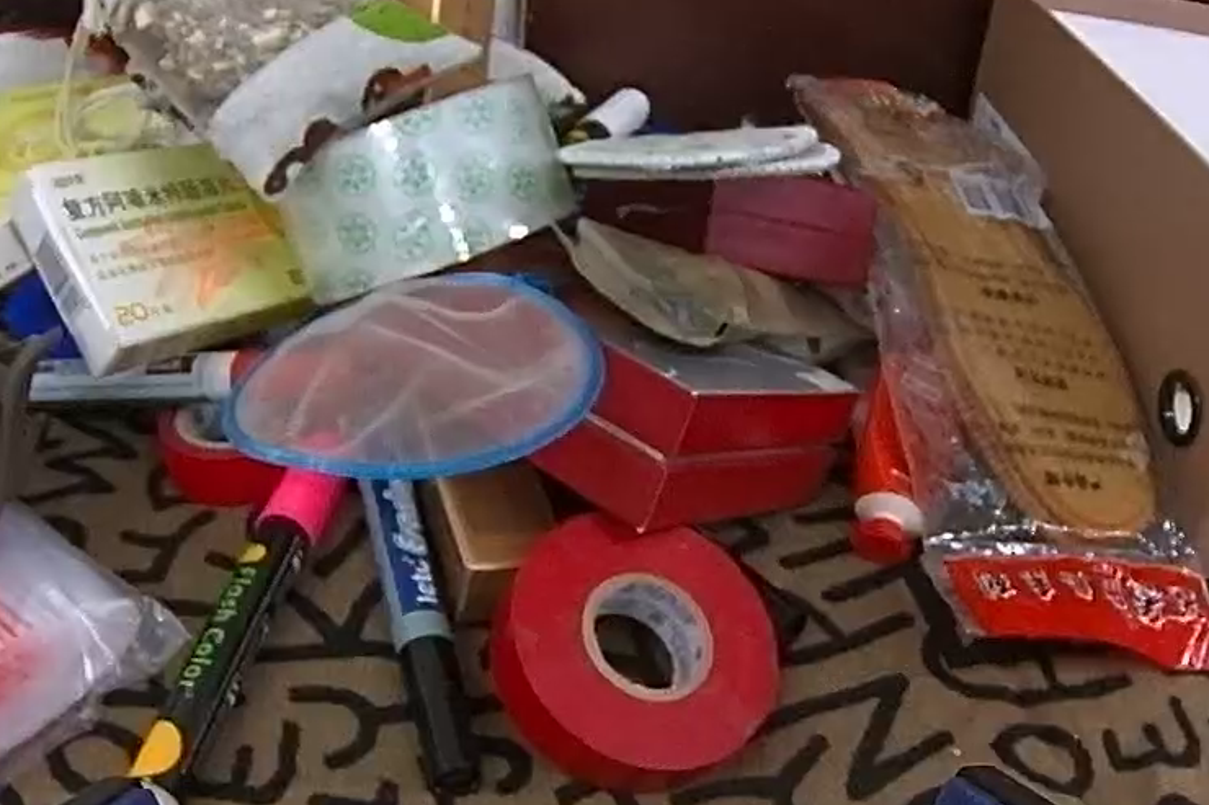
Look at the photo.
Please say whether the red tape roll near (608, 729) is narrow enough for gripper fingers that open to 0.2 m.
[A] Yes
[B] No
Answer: A
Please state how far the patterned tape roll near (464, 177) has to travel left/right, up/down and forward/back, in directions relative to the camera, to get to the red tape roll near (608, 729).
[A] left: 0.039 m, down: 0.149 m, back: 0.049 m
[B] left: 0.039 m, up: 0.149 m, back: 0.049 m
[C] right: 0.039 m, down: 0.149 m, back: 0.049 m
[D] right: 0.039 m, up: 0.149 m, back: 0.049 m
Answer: C
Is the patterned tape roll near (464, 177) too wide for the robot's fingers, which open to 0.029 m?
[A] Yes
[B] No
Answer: A
